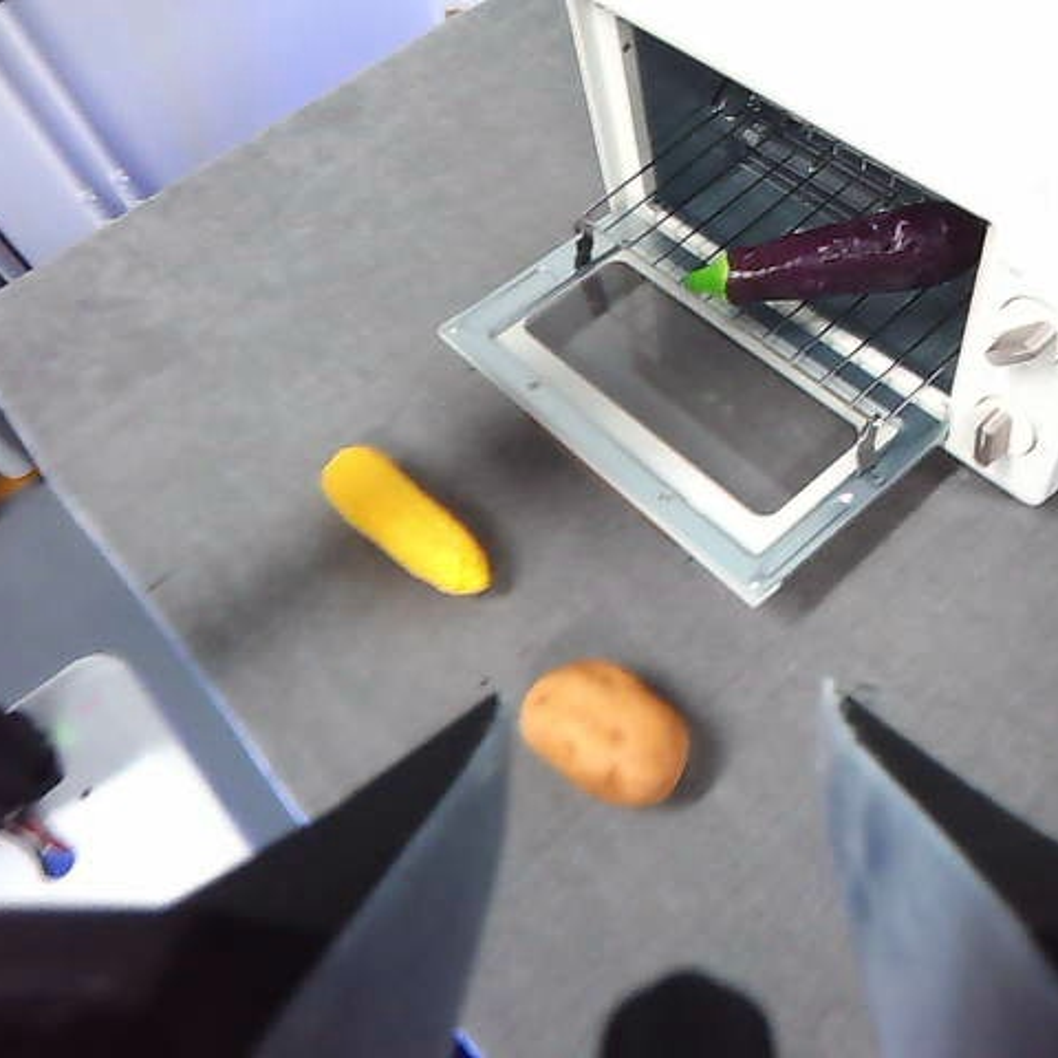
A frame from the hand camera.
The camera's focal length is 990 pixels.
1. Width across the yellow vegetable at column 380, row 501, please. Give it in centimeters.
Something like 4.1cm.
